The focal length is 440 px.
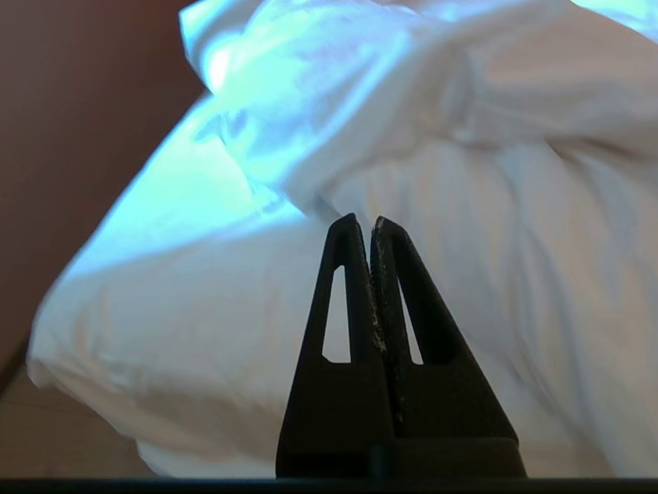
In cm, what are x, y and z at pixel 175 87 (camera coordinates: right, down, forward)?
(-63.8, -66.5, 184.6)

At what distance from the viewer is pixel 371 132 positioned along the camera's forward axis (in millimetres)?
460

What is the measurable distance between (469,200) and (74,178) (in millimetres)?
1421

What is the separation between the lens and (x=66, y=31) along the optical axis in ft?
4.537

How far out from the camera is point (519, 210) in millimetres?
353

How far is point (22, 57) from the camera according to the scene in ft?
4.153

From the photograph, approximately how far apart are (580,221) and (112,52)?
168.1cm

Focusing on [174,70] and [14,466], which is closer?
[14,466]

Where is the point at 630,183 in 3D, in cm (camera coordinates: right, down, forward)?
(23.4, -4.9, 33.5)

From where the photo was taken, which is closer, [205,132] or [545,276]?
[545,276]

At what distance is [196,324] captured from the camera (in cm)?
51.3

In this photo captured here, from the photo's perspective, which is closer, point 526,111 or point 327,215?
point 526,111

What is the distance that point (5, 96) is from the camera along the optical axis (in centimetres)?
122.6

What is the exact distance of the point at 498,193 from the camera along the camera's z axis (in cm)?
37.9

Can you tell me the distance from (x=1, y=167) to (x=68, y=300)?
2.888 ft

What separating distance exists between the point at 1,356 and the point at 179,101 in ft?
3.791

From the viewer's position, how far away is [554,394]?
317mm

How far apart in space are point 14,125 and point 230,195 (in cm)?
99.6

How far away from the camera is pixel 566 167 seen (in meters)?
0.366

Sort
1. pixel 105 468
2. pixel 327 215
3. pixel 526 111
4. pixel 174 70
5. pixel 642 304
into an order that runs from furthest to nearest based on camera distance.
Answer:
pixel 174 70 → pixel 105 468 → pixel 327 215 → pixel 526 111 → pixel 642 304

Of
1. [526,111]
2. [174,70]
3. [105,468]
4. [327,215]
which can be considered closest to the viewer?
[526,111]

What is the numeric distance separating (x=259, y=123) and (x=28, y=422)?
1.108 metres

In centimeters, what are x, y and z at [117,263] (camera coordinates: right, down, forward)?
(-29.2, 2.2, 61.3)
